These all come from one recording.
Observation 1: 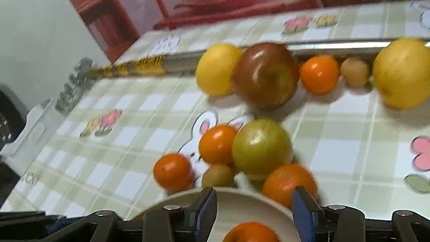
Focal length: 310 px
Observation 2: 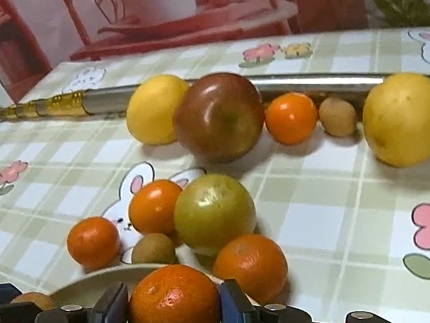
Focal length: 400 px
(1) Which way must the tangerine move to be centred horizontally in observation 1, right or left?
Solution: Left
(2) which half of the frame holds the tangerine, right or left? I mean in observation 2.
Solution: Right
